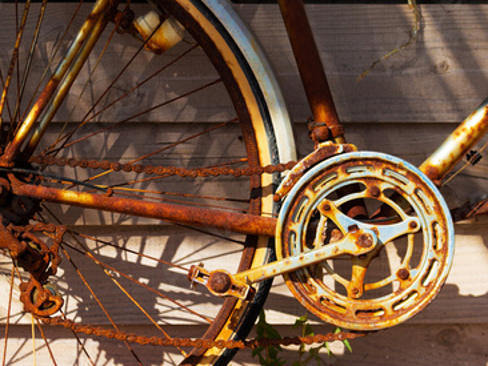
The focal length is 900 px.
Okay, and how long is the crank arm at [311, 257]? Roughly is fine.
266 millimeters
